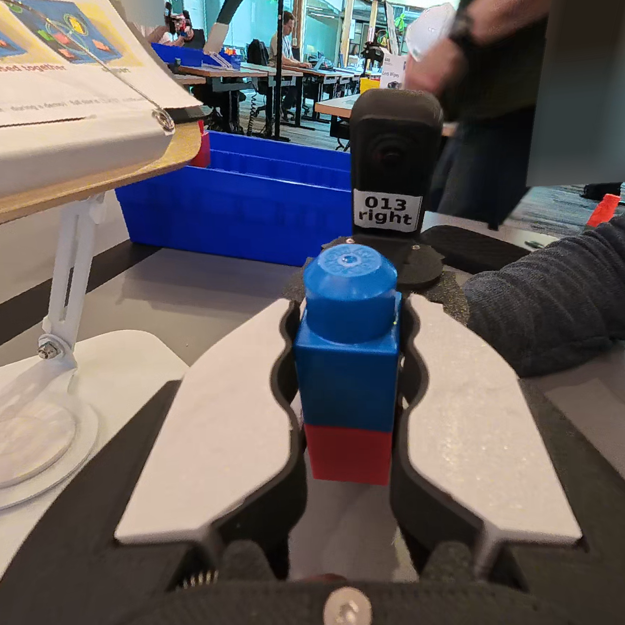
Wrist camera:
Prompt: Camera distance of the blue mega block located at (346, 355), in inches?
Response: Around 4.4 in

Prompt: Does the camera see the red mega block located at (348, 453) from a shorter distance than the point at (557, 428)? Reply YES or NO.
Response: NO

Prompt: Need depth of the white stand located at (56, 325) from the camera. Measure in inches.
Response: Around 11.4 in

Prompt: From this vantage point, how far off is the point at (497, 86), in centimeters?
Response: Around 77.0 cm

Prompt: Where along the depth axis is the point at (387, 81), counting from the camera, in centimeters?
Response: Around 177.3 cm

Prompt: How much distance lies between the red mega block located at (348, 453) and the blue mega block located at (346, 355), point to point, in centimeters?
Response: Around 4.6 cm

